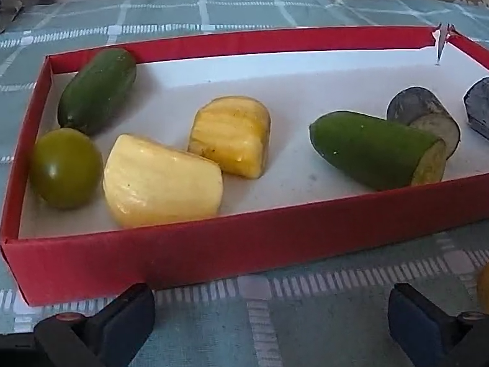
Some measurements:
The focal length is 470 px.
(1) If the photo were rotated 180 degrees, would the whole green cucumber at <98, 90> be to the left or right of the cut cucumber at <374, 150>?
Solution: Right
(2) If the picture were mirrored vertically, on which side of the whole green cucumber at <98, 90> would the cut cucumber at <374, 150> show up, right or left?
Solution: Right
